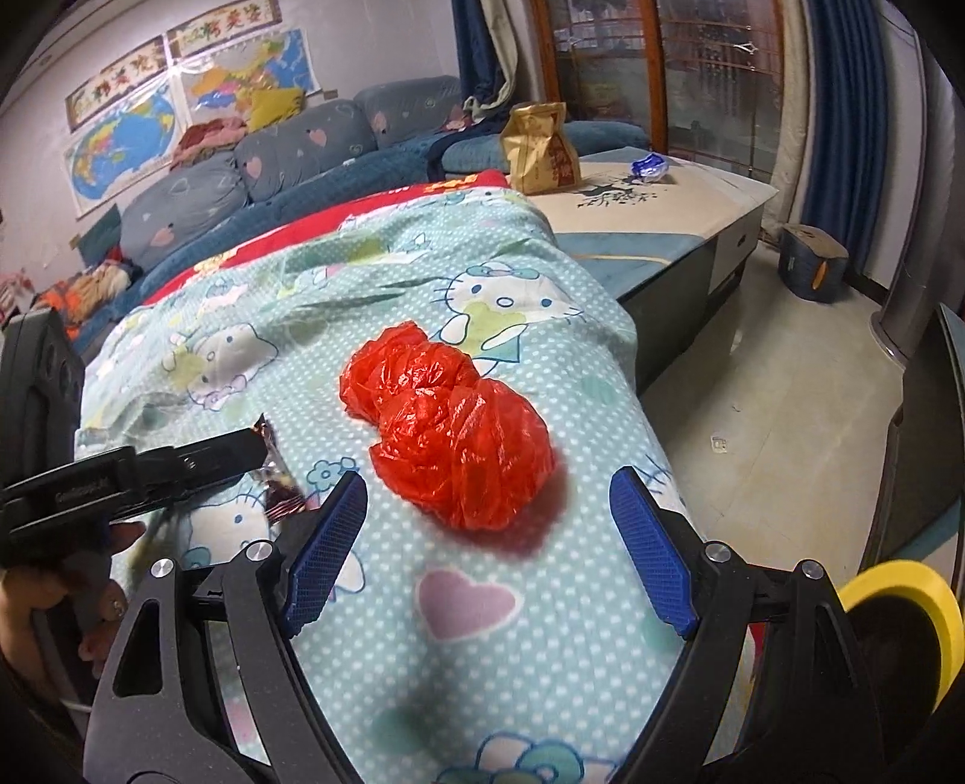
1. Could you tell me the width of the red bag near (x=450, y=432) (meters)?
0.056 m or so.
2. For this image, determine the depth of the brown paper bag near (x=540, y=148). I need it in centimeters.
Around 78.4 cm.
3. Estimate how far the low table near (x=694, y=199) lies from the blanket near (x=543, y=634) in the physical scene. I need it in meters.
Roughly 1.044 m.
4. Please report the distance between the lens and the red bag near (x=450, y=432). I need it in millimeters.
It's about 128 mm away.
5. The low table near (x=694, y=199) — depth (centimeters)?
Depth: 78.5 cm.
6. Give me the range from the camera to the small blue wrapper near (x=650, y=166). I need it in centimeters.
About 87.1 cm.
